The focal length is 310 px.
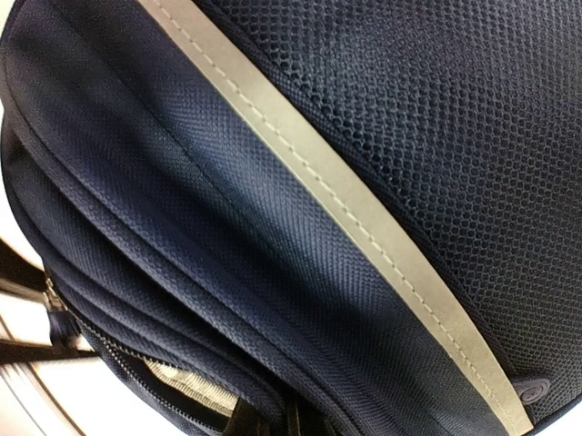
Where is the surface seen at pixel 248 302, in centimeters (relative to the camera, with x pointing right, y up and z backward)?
(-0.8, -1.8, -6.6)

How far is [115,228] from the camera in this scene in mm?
64

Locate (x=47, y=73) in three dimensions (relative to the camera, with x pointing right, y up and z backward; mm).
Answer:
(-63, 39, -61)

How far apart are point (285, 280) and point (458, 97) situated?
5.5cm

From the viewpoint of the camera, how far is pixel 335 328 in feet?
0.231

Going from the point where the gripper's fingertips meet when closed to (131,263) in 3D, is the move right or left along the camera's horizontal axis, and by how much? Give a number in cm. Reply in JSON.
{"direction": "left", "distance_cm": 3.8}

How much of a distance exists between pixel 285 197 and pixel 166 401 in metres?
0.082

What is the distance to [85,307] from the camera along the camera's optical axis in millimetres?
73

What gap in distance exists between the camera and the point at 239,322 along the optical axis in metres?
0.065

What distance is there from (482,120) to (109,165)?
83 mm

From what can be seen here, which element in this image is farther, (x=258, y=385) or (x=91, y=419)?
(x=91, y=419)

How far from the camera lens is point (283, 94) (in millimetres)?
58

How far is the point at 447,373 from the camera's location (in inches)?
2.53

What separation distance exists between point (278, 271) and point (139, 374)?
6.3 centimetres

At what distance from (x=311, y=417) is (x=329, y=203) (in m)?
0.050

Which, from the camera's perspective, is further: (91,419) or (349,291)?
(91,419)

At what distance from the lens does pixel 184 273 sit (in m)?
0.065

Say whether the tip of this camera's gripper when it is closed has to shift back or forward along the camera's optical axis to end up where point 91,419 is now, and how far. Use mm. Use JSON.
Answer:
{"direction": "forward", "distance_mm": 145}

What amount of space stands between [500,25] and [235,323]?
0.288 ft

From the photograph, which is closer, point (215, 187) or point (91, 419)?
point (215, 187)

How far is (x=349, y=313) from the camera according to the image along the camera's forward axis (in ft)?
0.226

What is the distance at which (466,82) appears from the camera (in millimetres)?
53

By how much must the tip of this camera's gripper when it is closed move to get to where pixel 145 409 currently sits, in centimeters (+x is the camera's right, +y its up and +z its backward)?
(-12.6, -11.8, -13.1)

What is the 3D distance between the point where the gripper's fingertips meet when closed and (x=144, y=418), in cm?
22.8

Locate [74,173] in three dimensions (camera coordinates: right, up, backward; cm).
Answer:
(-5.0, 1.1, -6.3)
